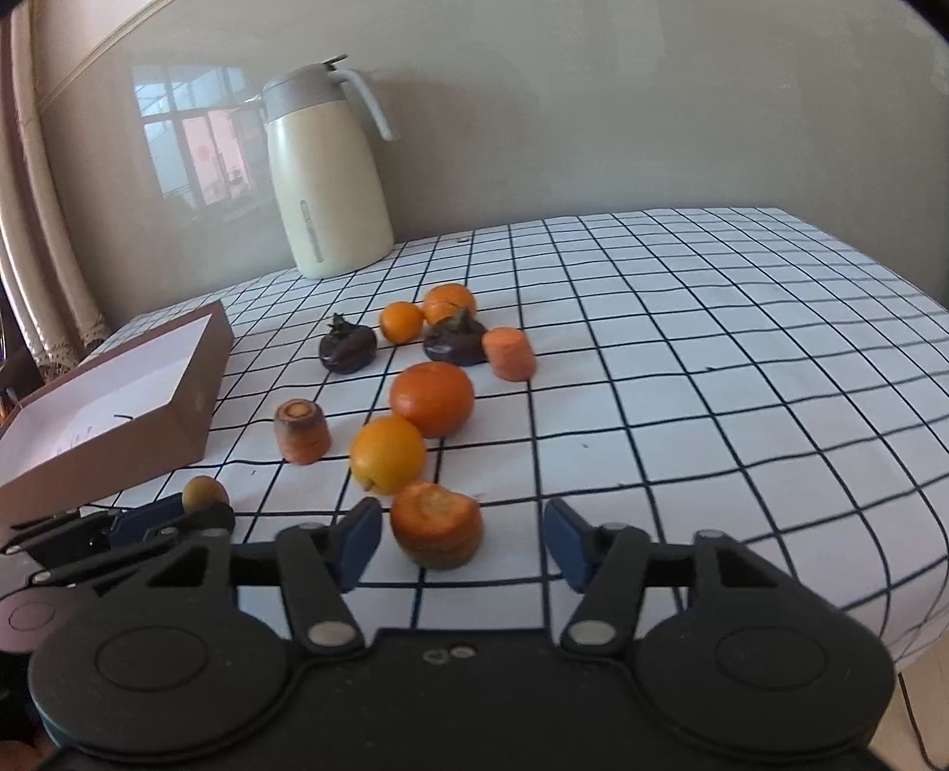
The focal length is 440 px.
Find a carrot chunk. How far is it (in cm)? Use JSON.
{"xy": [436, 522], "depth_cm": 15.6}
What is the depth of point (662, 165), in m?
0.509
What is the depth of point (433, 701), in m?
0.044
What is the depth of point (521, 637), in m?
0.056
